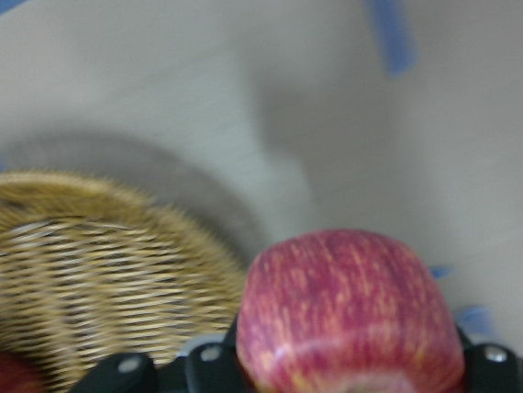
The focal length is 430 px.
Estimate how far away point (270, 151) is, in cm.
23.5
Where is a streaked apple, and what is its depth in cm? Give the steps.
Position in the image: (345, 314)
Edges: (240, 311), (449, 311)
Size in pixels = 449 - 240 = 209 px
Real size ~ 5.7 cm
Distance = focal length * real size / size in pixels = 430 * 5.7 / 209 = 11.7 cm
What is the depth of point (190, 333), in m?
0.267
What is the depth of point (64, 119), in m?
0.229
